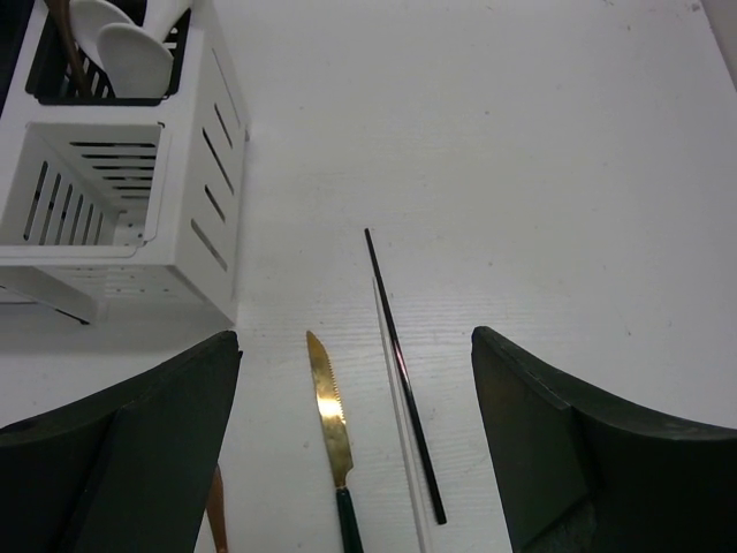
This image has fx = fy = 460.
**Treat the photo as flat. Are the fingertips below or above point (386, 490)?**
Above

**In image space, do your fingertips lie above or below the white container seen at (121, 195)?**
Below

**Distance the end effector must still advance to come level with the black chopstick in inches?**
Approx. 0.4 in

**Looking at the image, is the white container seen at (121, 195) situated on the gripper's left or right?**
Left

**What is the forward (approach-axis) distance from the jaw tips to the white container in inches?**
Approx. 6.9 in

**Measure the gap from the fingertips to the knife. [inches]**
Approx. 7.9 in

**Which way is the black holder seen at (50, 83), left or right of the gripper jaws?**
Left

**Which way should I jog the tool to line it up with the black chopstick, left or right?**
Right

